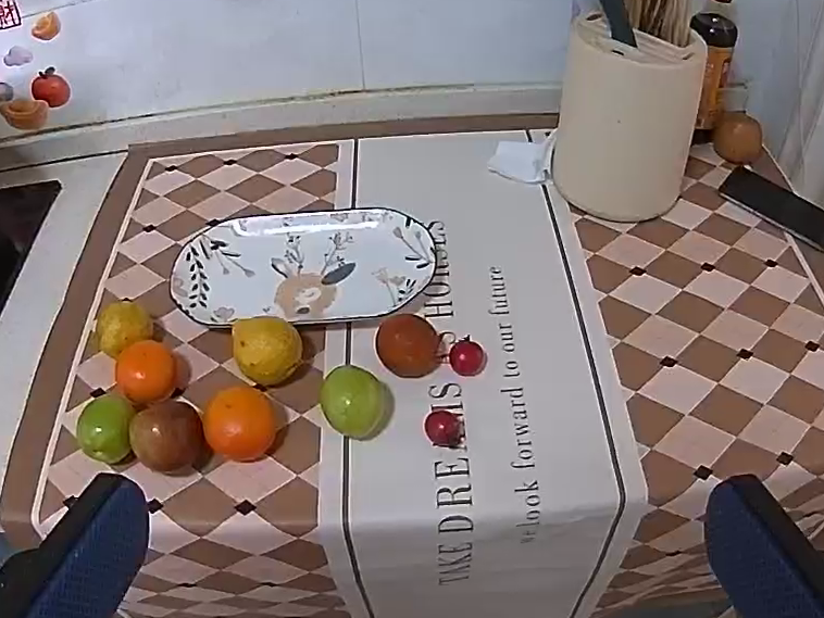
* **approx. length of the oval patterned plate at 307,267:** 0.278 m.
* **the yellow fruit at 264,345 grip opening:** 0.062 m.
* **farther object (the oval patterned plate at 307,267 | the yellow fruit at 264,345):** The oval patterned plate.
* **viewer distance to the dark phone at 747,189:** 0.768 m.
